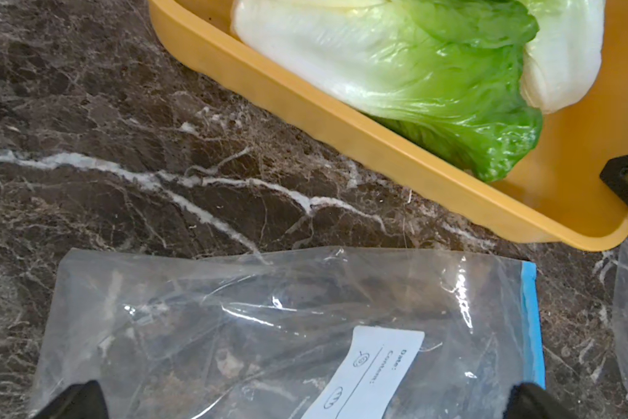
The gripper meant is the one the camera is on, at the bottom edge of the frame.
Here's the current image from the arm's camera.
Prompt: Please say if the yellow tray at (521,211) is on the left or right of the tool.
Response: right

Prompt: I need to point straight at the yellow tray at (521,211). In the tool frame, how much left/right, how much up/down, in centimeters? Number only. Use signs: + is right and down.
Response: 12.8, 3.8

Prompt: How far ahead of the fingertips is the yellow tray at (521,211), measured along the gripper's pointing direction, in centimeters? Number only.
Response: 14.2

